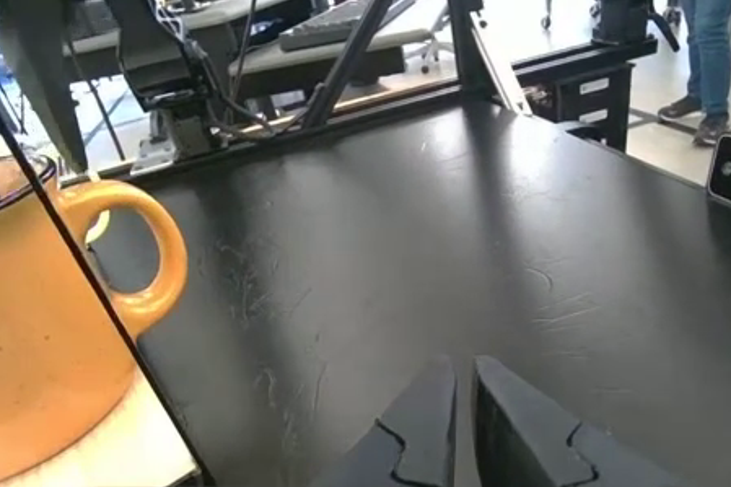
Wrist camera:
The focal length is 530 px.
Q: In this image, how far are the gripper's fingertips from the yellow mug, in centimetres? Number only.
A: 17.9
